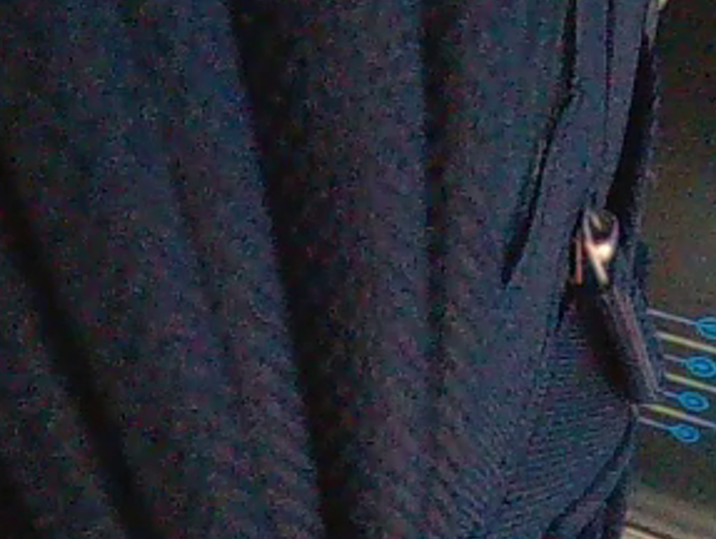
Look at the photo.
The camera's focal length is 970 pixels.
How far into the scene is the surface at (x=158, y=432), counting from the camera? 5.6 cm
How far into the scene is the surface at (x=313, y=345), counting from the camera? 6.4 cm
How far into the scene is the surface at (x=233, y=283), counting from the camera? 6.0 cm
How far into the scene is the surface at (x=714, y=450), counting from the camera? 62.8 cm
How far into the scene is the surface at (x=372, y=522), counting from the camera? 6.3 cm
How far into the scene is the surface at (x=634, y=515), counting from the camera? 74.0 cm
